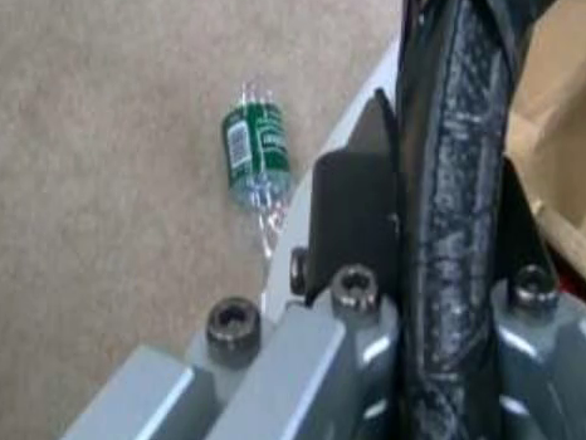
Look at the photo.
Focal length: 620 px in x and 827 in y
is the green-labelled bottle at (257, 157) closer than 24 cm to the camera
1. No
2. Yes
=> 1.
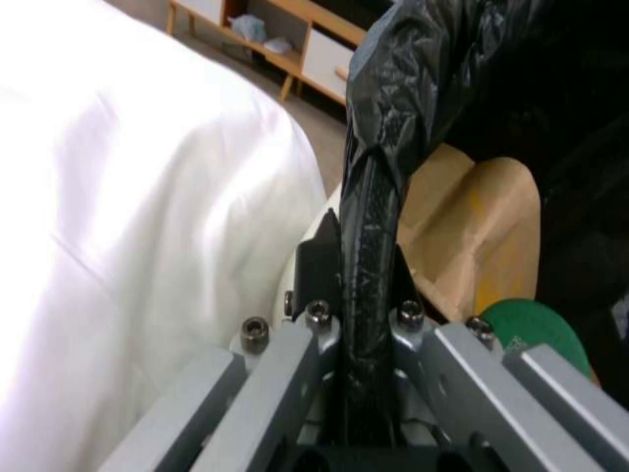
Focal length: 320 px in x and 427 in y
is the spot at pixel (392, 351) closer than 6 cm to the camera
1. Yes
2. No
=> 2.
